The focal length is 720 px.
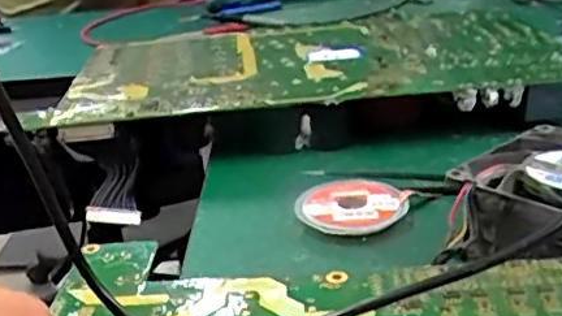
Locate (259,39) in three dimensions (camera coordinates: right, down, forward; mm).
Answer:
(-17, -91, 561)

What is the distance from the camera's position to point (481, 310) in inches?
8.78

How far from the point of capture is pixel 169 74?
1.652 feet

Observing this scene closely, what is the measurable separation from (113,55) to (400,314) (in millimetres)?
417

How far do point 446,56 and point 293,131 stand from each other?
12.9 centimetres

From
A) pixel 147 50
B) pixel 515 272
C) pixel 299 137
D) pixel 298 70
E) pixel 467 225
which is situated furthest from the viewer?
pixel 147 50

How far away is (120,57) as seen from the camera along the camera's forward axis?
0.570 m

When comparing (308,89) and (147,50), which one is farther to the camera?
(147,50)

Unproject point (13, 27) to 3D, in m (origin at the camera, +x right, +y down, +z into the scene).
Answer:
(-0.331, -0.161, 0.896)

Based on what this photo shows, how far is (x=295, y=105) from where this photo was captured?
43.8 cm

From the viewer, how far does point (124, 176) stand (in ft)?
1.431

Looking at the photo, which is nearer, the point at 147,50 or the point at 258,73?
the point at 258,73

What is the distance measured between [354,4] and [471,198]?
0.549 m

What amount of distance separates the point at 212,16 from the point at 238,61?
1.089 ft

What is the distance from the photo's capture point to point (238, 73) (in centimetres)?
48.9

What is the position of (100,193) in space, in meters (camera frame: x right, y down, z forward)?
(-0.108, 0.021, 0.432)

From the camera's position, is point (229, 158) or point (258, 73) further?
point (258, 73)

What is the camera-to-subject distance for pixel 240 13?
2.562ft

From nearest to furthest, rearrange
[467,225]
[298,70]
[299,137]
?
[467,225] → [299,137] → [298,70]

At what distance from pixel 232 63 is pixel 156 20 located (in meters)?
0.424

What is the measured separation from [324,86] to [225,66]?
87mm

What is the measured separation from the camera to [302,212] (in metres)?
0.360

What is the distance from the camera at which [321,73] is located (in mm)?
472
